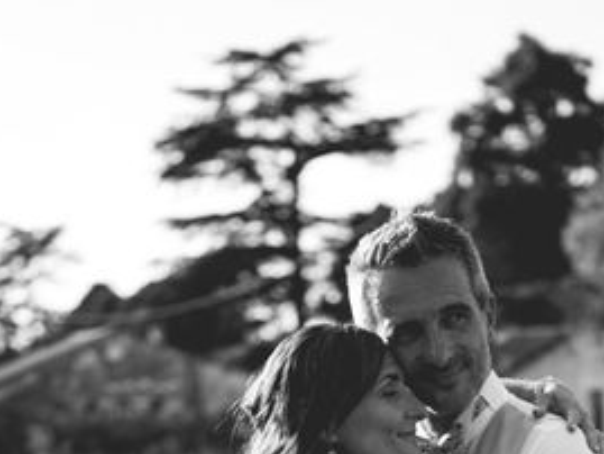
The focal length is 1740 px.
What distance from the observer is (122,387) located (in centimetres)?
4609

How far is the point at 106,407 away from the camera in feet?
149

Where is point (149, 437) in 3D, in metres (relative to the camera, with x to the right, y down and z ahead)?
(-3.72, 5.13, 42.71)

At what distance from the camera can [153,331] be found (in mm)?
50051

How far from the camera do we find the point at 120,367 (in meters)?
47.1

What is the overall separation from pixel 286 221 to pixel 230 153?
2.05 meters

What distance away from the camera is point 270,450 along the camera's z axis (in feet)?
13.1

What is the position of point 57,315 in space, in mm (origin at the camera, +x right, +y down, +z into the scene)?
(-8573, 3107, 61417)

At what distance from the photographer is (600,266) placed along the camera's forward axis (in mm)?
39476

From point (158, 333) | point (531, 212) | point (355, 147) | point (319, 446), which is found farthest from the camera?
point (531, 212)

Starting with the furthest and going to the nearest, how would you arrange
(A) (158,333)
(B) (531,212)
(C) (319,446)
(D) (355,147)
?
(B) (531,212)
(A) (158,333)
(D) (355,147)
(C) (319,446)

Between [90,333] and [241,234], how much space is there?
62.1ft

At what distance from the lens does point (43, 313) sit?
59671mm

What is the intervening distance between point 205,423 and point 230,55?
9727 mm

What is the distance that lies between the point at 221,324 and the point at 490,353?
142ft

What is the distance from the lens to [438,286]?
4.35m

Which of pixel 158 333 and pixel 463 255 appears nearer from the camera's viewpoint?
pixel 463 255

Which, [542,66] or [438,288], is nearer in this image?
[438,288]

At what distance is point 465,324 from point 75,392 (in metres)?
43.3

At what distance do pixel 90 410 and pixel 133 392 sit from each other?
1265 mm

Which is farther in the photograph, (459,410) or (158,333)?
(158,333)

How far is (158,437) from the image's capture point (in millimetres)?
42453

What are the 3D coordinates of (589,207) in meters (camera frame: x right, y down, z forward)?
(7.16, -0.47, 43.00)
